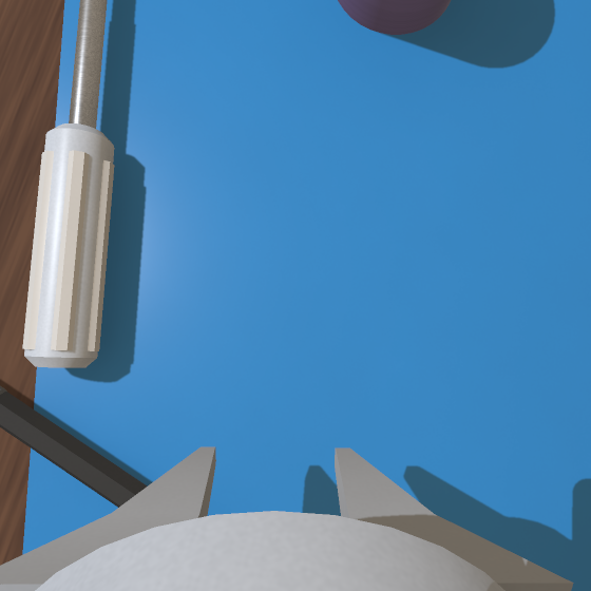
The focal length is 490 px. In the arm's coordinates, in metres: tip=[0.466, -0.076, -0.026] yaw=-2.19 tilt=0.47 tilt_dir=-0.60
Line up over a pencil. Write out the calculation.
Pencil: at (67, 451)
Spot straight below the gripper: (277, 427)
Error right in the picture ≈ -0.062 m
Error up in the picture ≈ -0.006 m
Picture right, in the arm's axes = (cos(yaw), sin(yaw)) = (cos(-2.19), sin(-2.19)) = (-0.580, -0.814)
Picture up, in the arm's axes = (-sin(yaw), cos(yaw)) = (0.814, -0.580)
Move = error right × picture right + error up × picture up = -0.062 × (-0.580, -0.814) + (-0.006) × (0.814, -0.580) = (0.031, 0.054) m
New position = tip + move = (0.466, -0.076) + (0.031, 0.054) = (0.497, -0.022) m
Distance to move = √(0.031² + 0.054²) = 0.062 m
Lined up before the move (within 0.02 m)? 0.062 ≥ 0.02, so no
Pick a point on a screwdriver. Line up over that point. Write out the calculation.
Screwdriver: at (73, 218)
Spot straight below the gripper: (277, 427)
Error right in the picture ≈ -0.059 m
Error up in the picture ≈ 0.061 m
Picture right, in the arm's axes = (cos(yaw), sin(yaw)) = (cos(-2.19), sin(-2.19)) = (-0.580, -0.814)
Picture up, in the arm's axes = (-sin(yaw), cos(yaw)) = (0.814, -0.580)
Move = error right × picture right + error up × picture up = -0.059 × (-0.580, -0.814) + 0.061 × (0.814, -0.580) = (0.084, 0.013) m
New position = tip + move = (0.466, -0.076) + (0.084, 0.013) = (0.550, -0.063) m
Distance to move = √(0.084² + 0.013²) = 0.085 m
Lined up before the move (within 0.02 m)? 0.085 ≥ 0.02, so no
